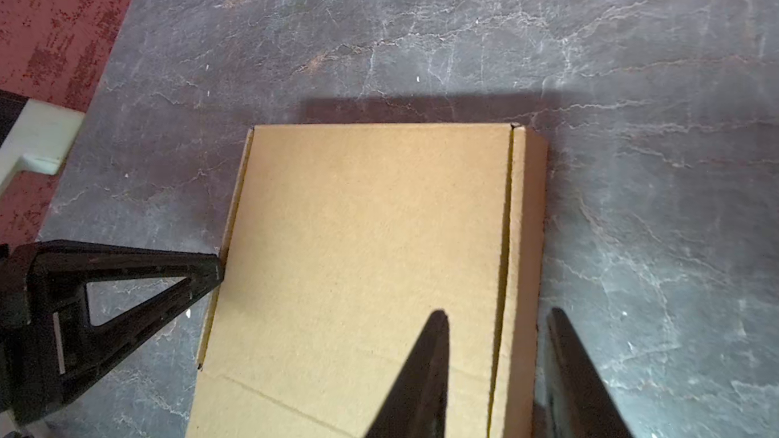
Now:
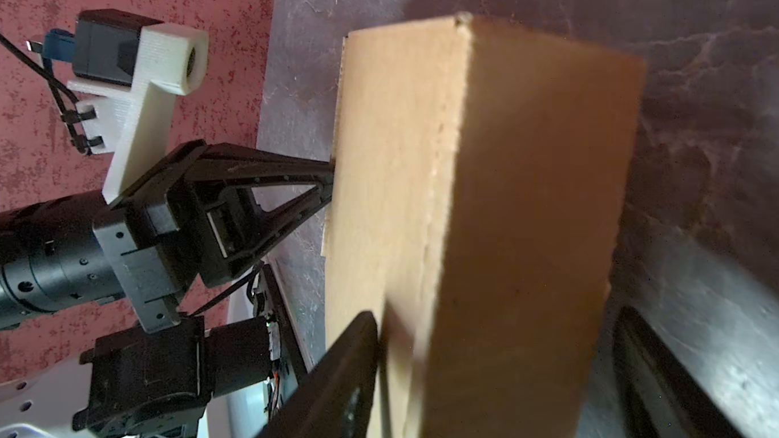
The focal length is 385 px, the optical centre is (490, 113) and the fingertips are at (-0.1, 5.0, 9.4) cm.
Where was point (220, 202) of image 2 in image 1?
[73, 299]
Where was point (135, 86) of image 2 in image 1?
out of view
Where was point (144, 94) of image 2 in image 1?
[8, 168]
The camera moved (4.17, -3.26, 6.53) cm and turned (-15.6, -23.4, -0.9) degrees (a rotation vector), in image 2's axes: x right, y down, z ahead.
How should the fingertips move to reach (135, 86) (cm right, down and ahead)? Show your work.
Same point in image 1: out of view, so can't triangulate
Depth by eye: about 19.2 cm
Right of the camera: about -17.8 cm
Down from the camera: about -1.2 cm
From the fingertips = (right, down, depth) - fingertips = (-17.8, -1.2, 19.2) - (-0.1, 5.0, 9.4) = (-17.7, -6.2, 9.8) cm
Would closing now pinch that exact spot? no
